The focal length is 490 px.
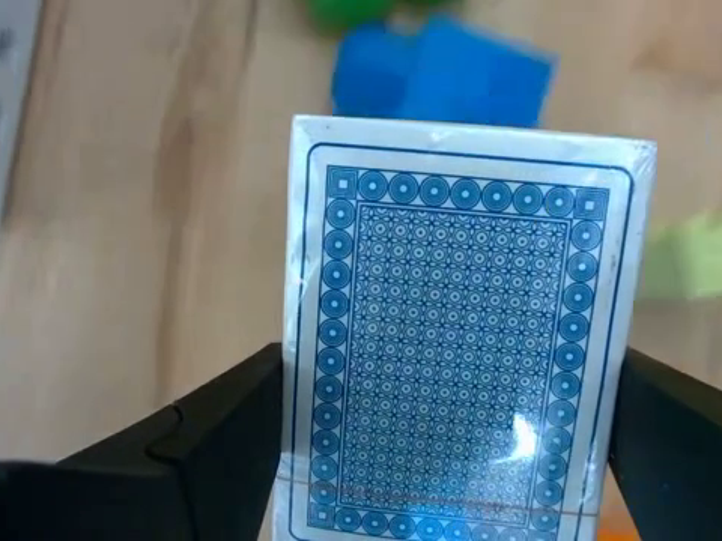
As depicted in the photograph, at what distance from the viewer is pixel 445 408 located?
8.9 cm

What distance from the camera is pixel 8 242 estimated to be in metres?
0.152

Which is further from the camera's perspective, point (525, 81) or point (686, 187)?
point (686, 187)

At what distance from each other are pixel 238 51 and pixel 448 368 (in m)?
0.125

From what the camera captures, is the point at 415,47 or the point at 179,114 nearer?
the point at 415,47

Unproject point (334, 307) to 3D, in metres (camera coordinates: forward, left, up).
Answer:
(0.090, 0.005, -0.007)

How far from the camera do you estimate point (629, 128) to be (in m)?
0.167

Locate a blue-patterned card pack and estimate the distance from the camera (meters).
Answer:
(461, 353), 0.087 meters

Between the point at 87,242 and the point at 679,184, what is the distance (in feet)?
0.658

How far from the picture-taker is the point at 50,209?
153 millimetres

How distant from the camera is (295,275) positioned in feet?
0.297

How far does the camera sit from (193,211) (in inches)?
6.16

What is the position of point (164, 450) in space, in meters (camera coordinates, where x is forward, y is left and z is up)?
(0.063, 0.025, -0.023)

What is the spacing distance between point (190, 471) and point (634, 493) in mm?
74

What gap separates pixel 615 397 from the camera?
0.086 meters

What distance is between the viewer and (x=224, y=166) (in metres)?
0.157

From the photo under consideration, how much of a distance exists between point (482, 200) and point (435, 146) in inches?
0.49

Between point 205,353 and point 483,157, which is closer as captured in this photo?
point 483,157
